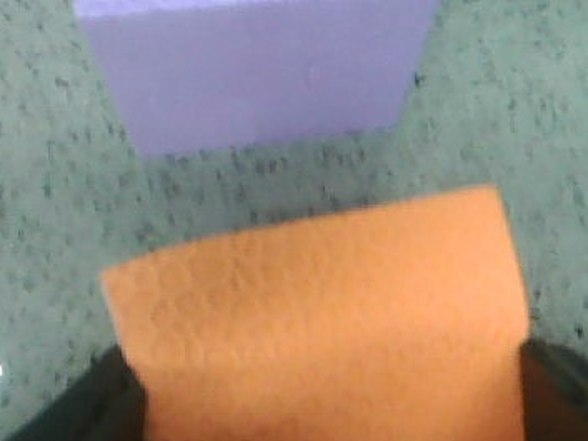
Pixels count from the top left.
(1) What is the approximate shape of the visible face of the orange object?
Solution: Rectangular
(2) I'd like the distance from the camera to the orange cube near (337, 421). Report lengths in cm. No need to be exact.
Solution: ~11 centimetres
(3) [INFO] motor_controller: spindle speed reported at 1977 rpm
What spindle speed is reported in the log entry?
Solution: 1977 rpm
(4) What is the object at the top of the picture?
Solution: A purple block
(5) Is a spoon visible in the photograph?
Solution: No
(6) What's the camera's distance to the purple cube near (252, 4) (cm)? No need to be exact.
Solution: ~13 centimetres
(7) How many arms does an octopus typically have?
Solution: Eight
